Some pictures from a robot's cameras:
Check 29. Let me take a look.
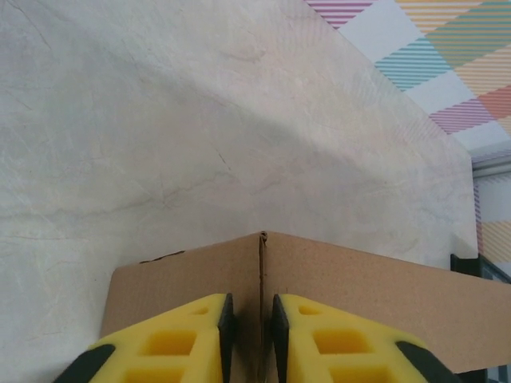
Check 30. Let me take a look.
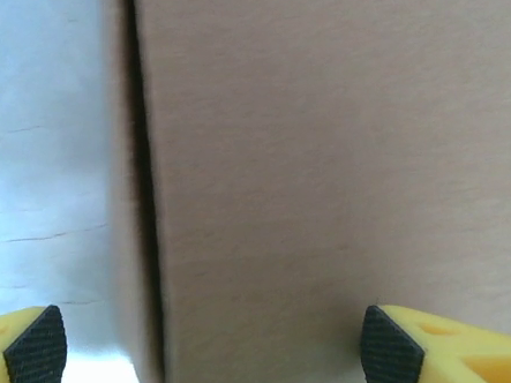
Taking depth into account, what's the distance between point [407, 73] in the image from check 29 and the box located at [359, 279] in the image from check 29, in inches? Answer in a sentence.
Point [407, 73] in the image from check 29 and the box located at [359, 279] in the image from check 29 sit about 18.3in from each other.
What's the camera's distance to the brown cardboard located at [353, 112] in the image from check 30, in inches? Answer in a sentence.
Along the camera's viewing axis, the brown cardboard located at [353, 112] in the image from check 30 is 4.7in out.
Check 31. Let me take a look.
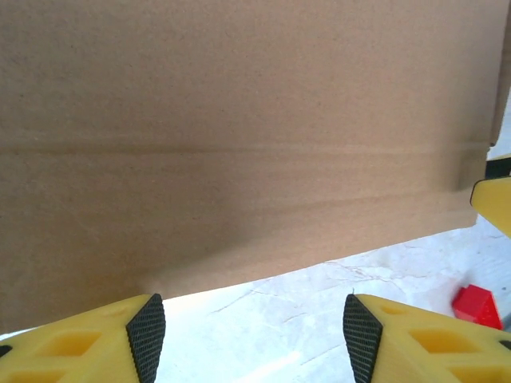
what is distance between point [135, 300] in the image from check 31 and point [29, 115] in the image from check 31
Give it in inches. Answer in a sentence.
The straight-line distance between point [135, 300] in the image from check 31 and point [29, 115] in the image from check 31 is 2.3in.
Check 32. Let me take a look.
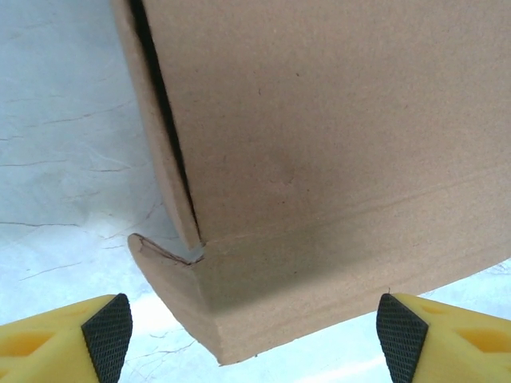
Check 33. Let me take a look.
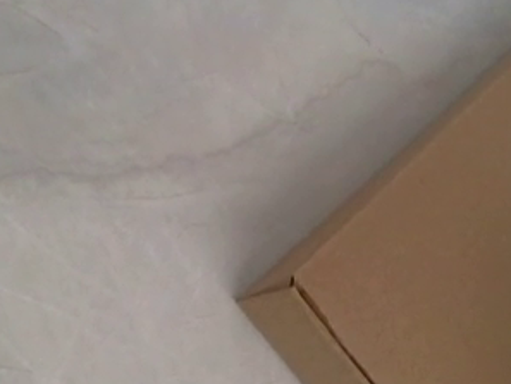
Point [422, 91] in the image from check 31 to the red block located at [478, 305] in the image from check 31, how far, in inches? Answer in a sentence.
The distance separating point [422, 91] in the image from check 31 and the red block located at [478, 305] in the image from check 31 is roughly 9.5in.
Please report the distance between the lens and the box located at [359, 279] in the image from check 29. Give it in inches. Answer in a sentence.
From where the picture was taken, the box located at [359, 279] in the image from check 29 is about 5.0in away.
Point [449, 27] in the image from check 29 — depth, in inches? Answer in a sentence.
Point [449, 27] in the image from check 29 lies at roughly 15.8in from the camera.
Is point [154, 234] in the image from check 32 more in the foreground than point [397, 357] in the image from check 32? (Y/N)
N.
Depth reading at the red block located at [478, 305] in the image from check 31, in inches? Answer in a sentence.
In camera coordinates, the red block located at [478, 305] in the image from check 31 has a depth of 11.4in.
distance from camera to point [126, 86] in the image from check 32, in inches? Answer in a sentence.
The camera is separated from point [126, 86] in the image from check 32 by 4.9in.
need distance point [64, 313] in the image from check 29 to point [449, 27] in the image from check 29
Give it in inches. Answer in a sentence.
A straight line from point [64, 313] in the image from check 29 to point [449, 27] in the image from check 29 would be 20.3in long.
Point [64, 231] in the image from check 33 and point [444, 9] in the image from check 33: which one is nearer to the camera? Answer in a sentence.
Of point [64, 231] in the image from check 33 and point [444, 9] in the image from check 33, the lower depth value goes to point [64, 231] in the image from check 33.
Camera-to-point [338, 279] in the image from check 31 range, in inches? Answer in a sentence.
From where the picture was taken, point [338, 279] in the image from check 31 is about 8.3in away.
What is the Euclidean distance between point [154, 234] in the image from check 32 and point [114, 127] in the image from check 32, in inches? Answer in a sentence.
The Euclidean distance from point [154, 234] in the image from check 32 to point [114, 127] in the image from check 32 measures 1.9in.
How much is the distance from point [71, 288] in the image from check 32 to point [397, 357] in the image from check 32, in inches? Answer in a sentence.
The real-world distance between point [71, 288] in the image from check 32 and point [397, 357] in the image from check 32 is approximately 5.0in.
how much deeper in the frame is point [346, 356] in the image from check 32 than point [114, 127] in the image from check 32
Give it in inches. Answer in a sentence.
Behind point [114, 127] in the image from check 32, at a greater camera distance, sits point [346, 356] in the image from check 32, by 2.0in.
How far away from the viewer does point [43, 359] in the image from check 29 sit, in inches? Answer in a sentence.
Relative to the camera, point [43, 359] in the image from check 29 sits at a depth of 7.1in.
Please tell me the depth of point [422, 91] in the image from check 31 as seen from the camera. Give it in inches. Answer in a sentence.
The camera sees point [422, 91] in the image from check 31 at a depth of 6.1in.
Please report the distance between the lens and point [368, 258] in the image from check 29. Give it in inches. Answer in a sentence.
Along the camera's viewing axis, point [368, 258] in the image from check 29 is 5.3in out.
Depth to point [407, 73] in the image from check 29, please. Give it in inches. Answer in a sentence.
The distance between the lens and point [407, 73] in the image from check 29 is 19.1in.
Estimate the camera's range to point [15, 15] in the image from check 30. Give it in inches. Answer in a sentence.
The distance from the camera to point [15, 15] in the image from check 30 is 4.9in.
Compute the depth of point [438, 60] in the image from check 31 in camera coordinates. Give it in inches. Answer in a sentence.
The camera is separated from point [438, 60] in the image from check 31 by 6.1in.
